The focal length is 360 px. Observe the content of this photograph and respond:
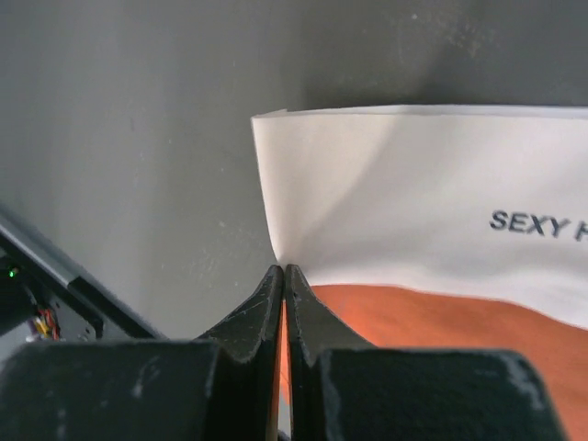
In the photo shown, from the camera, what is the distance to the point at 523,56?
0.106 metres

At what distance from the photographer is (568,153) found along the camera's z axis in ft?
0.357

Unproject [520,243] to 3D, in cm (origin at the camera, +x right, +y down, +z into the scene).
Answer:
(8.1, 0.7, 12.7)

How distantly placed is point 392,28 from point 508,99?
4.4cm

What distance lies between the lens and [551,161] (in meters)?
0.112

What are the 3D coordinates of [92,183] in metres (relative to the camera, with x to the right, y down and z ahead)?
(-0.136, -0.027, 0.241)

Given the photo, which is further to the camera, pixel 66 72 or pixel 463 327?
pixel 66 72

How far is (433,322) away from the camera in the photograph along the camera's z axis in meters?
0.162

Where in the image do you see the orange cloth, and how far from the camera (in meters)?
(441, 331), 0.161 meters

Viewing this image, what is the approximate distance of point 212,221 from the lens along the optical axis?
20.2cm

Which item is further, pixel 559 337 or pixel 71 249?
pixel 71 249

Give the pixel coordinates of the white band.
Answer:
[413,211]

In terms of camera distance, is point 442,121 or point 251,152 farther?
point 251,152

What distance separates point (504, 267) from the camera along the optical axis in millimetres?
134

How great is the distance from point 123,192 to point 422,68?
19.0 centimetres

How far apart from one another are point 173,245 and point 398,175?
0.503 feet

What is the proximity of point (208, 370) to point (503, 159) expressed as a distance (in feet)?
0.393

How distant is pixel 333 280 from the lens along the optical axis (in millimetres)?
162

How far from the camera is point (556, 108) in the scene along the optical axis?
0.352 feet
